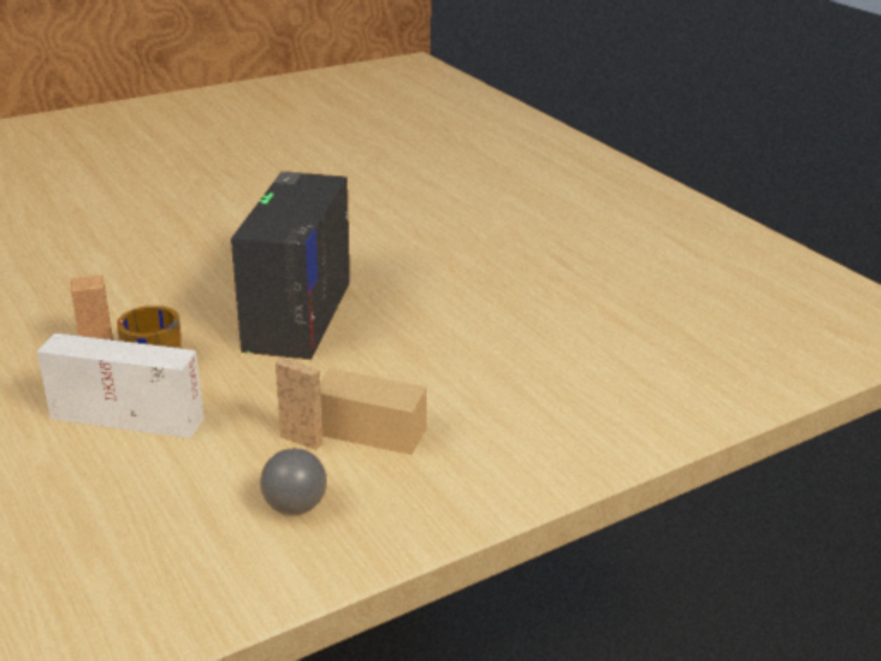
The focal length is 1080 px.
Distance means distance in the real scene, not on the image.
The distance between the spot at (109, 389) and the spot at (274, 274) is 0.149 m.
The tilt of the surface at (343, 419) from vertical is 0 degrees.
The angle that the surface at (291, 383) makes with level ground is 90 degrees.
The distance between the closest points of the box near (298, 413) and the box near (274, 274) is 0.095 m.
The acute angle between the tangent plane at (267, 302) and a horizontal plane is 90 degrees.
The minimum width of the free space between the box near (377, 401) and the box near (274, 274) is 0.071 m.
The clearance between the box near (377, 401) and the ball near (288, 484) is 0.055 m.
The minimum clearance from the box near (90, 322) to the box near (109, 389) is 0.051 m.
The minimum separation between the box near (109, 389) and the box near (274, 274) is 0.091 m.
